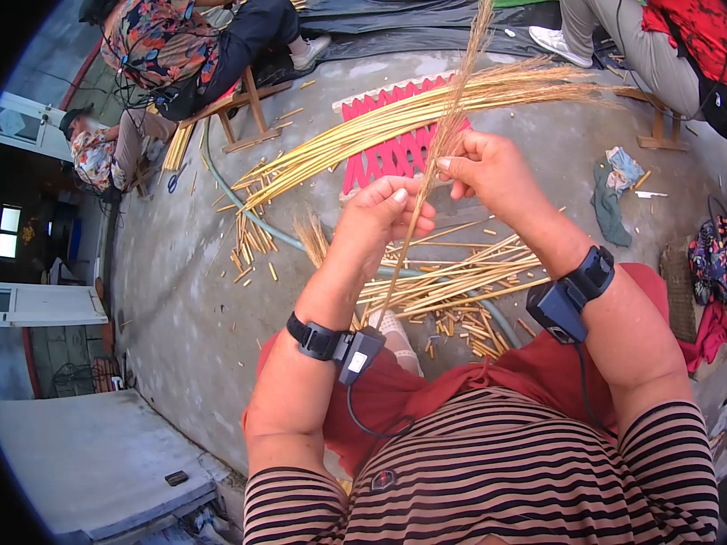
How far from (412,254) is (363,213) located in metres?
0.479

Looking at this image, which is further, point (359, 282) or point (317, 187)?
point (317, 187)

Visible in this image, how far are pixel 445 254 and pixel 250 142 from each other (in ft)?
2.977

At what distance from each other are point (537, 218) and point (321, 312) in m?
0.220

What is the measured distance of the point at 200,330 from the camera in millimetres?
1059

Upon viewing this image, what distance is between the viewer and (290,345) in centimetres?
28.4

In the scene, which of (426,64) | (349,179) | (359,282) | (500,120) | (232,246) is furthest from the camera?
(232,246)

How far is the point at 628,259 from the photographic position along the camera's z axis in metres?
0.503

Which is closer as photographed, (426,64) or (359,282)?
(359,282)

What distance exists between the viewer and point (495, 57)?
0.670 metres

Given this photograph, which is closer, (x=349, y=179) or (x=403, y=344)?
(x=349, y=179)

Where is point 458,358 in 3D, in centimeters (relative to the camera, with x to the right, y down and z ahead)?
(24.7, 23.0, 68.5)

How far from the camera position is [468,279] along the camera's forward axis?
671 millimetres

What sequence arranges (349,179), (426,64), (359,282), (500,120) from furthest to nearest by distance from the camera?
(426,64) > (500,120) > (349,179) > (359,282)

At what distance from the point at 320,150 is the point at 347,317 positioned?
0.396 metres

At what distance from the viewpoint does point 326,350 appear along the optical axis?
0.935ft

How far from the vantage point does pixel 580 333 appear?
0.624 ft

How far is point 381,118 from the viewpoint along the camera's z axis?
481 mm

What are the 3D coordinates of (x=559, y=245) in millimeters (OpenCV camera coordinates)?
(163, -23, 192)

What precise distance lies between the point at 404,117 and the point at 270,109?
82.5cm

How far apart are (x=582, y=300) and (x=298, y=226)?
71.7 cm

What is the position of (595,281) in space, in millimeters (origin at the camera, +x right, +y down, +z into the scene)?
(195, 8, 177)

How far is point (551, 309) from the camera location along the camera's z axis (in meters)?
0.192
